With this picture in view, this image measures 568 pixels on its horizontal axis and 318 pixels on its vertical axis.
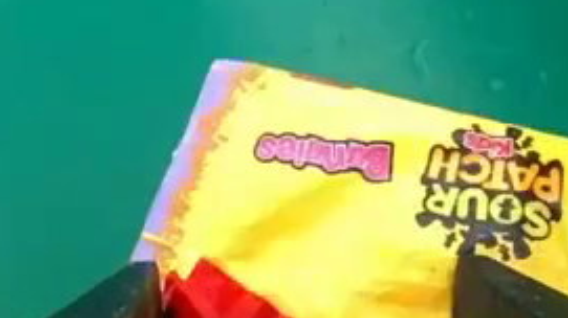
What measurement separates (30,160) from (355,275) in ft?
0.21

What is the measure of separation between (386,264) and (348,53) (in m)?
0.04

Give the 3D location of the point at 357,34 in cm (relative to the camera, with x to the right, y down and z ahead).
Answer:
(1.3, -2.3, 12.7)

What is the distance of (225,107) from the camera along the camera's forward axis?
0.394ft

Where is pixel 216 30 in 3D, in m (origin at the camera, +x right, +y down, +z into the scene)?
(-0.013, -0.024, 0.130)

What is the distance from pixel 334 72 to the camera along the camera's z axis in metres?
0.12

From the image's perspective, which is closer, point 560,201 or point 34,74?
point 560,201

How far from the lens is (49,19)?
134 mm

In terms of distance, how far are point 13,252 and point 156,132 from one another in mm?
34

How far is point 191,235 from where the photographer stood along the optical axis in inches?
4.45

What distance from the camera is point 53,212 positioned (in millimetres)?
122

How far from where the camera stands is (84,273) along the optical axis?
11.8 centimetres

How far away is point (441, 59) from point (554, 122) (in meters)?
0.02

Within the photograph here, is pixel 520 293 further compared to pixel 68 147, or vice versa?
pixel 68 147

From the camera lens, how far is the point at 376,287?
0.350 feet

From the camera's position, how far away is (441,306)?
0.10 meters

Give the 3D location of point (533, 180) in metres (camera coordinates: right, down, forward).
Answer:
(0.039, 0.004, 0.109)

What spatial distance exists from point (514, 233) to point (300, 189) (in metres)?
0.03

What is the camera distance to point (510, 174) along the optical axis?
0.11 metres

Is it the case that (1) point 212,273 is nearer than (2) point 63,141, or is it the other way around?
(1) point 212,273
